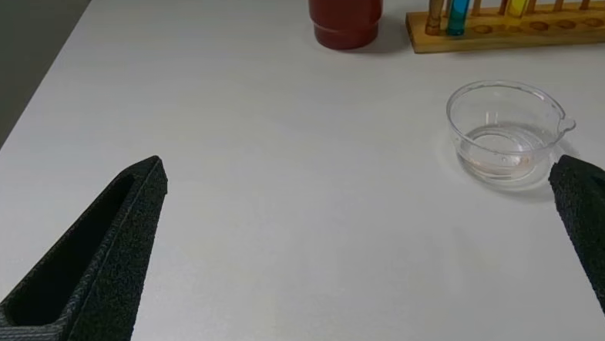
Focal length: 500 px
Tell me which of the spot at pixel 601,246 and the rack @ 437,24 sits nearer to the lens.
The spot at pixel 601,246
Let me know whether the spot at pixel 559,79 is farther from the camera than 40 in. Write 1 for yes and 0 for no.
0
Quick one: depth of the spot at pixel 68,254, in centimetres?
8.8 cm
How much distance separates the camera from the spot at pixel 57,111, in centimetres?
48.1 cm
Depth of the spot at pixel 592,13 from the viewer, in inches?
20.1 in
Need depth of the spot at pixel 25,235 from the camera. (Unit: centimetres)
37.8 cm
